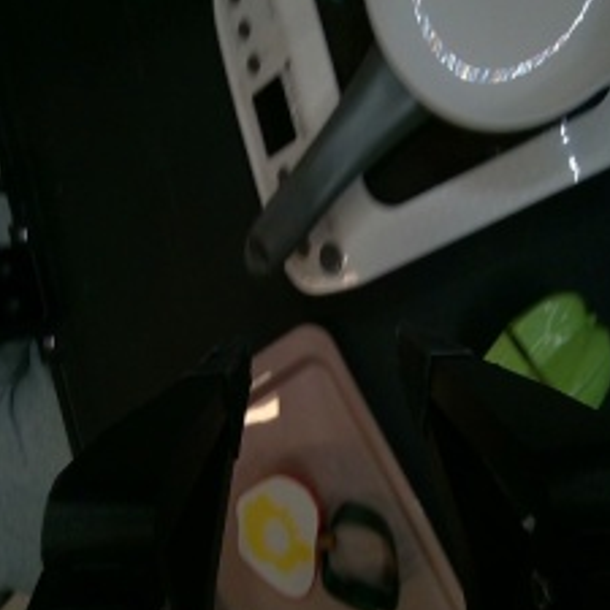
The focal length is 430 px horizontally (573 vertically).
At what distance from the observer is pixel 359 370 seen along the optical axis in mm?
258

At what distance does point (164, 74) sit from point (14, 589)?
1.750 ft

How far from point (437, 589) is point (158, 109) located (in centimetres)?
28.6

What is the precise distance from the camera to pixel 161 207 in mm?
282

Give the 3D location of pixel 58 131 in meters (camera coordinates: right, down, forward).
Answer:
(-0.175, -0.092, 0.297)

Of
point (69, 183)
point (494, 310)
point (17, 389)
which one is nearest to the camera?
point (494, 310)

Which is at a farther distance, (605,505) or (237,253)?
(237,253)

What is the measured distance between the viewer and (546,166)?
21.9 cm

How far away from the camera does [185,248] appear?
0.279m

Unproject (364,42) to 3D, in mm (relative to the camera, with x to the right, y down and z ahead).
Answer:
(35, -114, 244)

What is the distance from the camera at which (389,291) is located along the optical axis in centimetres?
25.4

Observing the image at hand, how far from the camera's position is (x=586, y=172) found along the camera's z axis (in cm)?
21.3

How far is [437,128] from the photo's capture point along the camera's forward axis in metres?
0.238

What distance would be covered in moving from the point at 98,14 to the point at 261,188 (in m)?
0.156

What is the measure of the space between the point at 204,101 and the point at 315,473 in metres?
0.191

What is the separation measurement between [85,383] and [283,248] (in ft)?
0.564

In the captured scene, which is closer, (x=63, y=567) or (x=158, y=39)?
(x=63, y=567)

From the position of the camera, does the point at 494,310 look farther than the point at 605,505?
Yes

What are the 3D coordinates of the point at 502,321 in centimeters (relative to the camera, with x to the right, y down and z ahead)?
(11.2, 0.7, 24.1)

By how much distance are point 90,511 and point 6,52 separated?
0.339m

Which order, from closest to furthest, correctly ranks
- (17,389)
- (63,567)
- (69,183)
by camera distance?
(63,567) < (69,183) < (17,389)

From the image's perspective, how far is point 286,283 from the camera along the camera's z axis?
0.266m

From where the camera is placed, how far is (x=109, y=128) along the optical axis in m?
0.289
